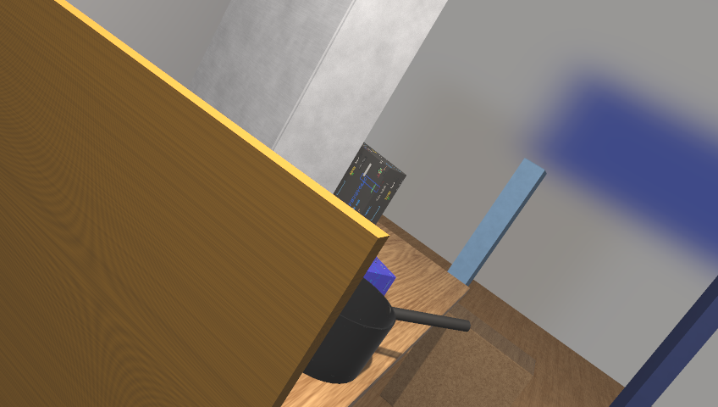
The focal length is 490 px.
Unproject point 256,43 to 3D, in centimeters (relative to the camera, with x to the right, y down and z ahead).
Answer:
(-20.9, -32.8, 101.3)

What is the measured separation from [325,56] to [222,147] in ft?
1.876

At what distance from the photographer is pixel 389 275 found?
114.1 cm

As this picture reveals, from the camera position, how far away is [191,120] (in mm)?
328

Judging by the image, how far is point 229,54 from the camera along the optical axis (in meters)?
1.087

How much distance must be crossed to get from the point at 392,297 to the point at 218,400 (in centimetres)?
95.6

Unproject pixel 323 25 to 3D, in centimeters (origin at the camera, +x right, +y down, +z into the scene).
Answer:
(-6.3, -31.2, 86.8)

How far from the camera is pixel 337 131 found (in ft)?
3.100

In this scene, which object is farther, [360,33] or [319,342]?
[360,33]

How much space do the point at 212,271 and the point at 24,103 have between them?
22.2 centimetres

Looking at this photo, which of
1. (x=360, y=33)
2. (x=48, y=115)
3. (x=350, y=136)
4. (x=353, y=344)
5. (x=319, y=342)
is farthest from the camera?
(x=350, y=136)

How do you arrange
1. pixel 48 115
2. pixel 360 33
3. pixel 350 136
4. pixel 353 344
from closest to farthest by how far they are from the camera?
pixel 48 115
pixel 353 344
pixel 360 33
pixel 350 136

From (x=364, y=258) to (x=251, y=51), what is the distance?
84.9 centimetres

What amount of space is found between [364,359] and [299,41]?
57.2cm

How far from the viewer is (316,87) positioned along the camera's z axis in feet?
2.854

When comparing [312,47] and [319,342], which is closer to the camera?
[319,342]

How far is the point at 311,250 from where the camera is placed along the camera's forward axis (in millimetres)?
295

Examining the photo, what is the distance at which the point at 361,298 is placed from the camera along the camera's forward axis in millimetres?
923

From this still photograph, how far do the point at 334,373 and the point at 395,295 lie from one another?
0.526 meters

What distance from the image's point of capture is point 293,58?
2.980 ft

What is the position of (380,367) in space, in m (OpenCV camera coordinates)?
(0.040, 0.301, 0.906)

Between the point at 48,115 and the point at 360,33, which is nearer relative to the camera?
the point at 48,115

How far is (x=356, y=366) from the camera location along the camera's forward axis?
0.791 meters
